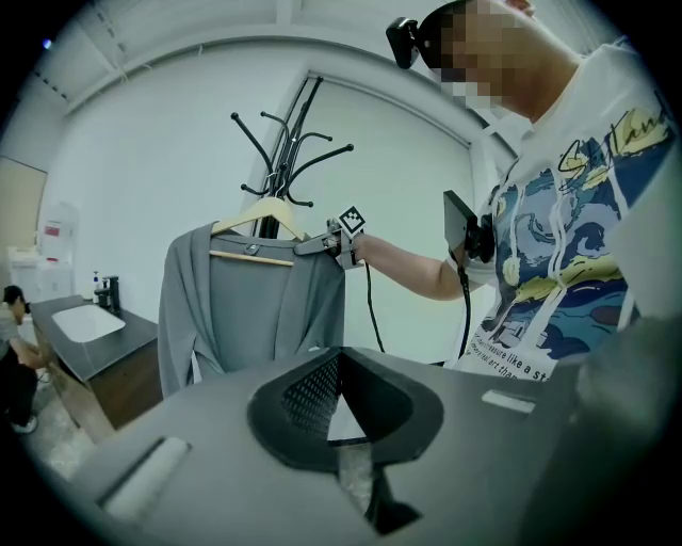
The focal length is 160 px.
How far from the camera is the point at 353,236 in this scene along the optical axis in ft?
1.28

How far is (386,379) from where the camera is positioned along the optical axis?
6.5 centimetres

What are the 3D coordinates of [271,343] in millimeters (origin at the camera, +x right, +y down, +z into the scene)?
(-179, 185, 370)

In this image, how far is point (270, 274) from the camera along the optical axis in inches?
14.72

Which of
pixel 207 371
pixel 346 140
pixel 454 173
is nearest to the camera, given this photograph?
pixel 207 371

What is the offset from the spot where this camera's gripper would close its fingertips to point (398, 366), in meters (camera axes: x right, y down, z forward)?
(0.022, -0.003, -0.034)

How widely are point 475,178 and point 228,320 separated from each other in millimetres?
1813

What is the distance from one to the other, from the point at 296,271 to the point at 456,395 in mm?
379

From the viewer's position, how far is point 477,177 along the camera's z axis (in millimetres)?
999

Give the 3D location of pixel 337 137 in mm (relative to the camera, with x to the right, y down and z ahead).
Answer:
(-26, -785, 781)

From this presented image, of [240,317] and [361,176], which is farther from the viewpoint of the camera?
[361,176]

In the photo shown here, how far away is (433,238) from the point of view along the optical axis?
3.145ft

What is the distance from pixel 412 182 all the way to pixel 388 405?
1.14 m

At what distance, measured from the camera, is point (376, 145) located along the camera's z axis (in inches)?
32.93

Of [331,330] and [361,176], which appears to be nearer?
[331,330]

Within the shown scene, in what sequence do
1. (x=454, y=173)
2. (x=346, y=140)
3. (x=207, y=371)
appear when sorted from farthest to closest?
(x=454, y=173), (x=346, y=140), (x=207, y=371)

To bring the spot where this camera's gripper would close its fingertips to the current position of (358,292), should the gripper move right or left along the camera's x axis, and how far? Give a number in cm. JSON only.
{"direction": "right", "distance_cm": 8.3}

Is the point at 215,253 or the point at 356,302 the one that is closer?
the point at 215,253

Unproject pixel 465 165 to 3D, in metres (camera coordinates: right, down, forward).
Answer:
(1.047, -0.897, 1.022)

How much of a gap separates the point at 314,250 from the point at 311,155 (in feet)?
2.27

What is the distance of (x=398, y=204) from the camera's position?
0.89 meters

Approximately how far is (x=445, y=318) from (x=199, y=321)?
1328 mm

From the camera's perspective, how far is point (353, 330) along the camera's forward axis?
0.87 metres

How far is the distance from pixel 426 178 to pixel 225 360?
4.493ft

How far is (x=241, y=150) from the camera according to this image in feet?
1.89

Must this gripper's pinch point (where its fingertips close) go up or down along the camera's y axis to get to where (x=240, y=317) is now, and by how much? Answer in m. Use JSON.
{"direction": "down", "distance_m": 0.060}

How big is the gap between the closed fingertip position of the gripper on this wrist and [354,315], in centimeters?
77.9
